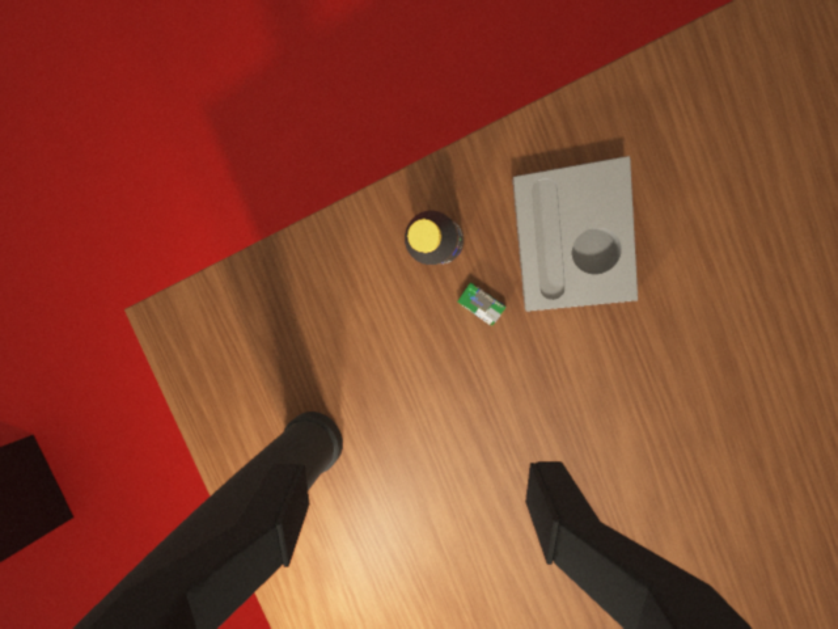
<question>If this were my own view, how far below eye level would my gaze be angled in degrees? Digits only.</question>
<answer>75</answer>
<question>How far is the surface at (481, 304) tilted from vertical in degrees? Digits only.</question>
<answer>90</answer>
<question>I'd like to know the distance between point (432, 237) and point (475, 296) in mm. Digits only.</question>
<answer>130</answer>
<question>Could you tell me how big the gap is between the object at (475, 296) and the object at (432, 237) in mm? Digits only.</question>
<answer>35</answer>
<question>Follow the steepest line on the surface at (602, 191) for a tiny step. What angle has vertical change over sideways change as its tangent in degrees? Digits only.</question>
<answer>0</answer>
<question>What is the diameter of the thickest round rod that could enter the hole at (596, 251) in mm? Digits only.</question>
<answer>51</answer>
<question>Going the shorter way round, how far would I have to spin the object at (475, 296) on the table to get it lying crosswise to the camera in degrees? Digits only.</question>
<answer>34</answer>
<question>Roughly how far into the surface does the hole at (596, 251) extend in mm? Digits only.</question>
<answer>23</answer>
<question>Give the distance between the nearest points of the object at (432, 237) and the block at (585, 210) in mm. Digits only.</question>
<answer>65</answer>
